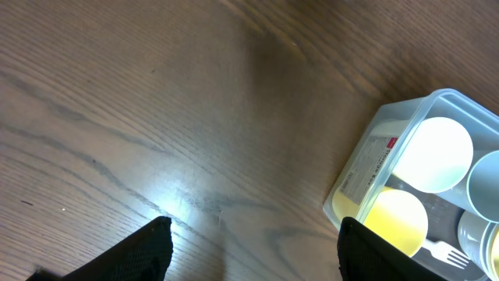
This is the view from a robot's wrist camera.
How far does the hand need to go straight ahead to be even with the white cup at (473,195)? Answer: About 14.0 cm
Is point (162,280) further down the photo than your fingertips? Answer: Yes
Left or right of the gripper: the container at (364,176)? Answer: Right
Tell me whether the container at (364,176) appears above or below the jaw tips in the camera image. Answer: Above
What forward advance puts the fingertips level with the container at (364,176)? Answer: About 15.3 cm
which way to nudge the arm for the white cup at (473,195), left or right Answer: Right
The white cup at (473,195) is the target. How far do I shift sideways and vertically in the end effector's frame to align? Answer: Right 23.3 cm; down 9.4 cm
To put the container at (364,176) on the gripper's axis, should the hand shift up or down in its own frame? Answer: Down
